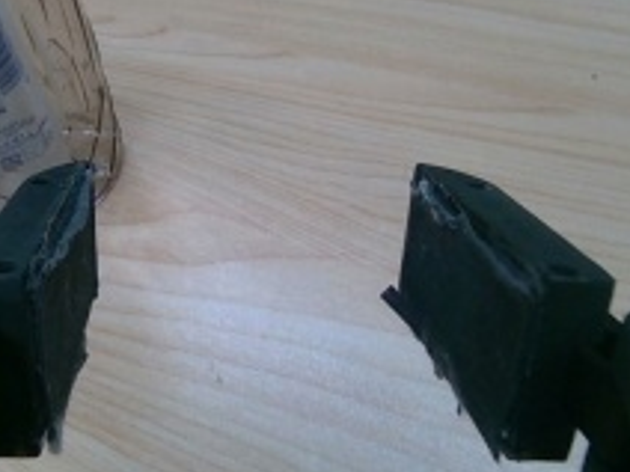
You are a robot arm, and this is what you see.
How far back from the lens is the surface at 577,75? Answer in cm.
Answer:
26.7 cm
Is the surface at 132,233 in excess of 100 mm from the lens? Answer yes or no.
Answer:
yes
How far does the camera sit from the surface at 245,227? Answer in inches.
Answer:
8.9 in
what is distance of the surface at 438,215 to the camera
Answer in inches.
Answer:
3.8 in
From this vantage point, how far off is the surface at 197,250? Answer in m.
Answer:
0.219 m
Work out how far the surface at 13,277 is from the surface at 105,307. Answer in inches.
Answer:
5.7 in
